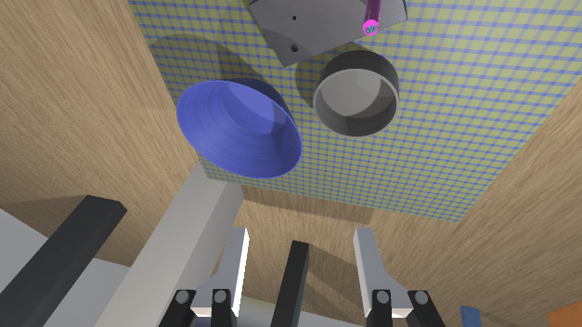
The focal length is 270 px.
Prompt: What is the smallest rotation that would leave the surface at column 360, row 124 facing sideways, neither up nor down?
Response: 0 degrees

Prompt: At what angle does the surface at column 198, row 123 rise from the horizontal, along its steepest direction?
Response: 61 degrees

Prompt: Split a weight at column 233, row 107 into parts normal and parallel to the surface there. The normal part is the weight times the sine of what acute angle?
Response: 90 degrees

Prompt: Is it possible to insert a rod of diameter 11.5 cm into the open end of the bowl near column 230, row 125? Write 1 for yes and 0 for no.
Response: 1

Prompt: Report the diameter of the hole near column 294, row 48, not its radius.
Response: 1.0 cm

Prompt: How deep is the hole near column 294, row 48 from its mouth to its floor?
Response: 1.0 cm

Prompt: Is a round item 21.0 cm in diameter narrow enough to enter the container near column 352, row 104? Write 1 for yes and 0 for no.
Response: 0

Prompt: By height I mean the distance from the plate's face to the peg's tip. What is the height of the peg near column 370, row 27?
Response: 6.4 cm

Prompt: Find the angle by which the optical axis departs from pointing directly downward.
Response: 51 degrees

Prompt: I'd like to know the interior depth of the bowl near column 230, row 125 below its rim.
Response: 7.5 cm

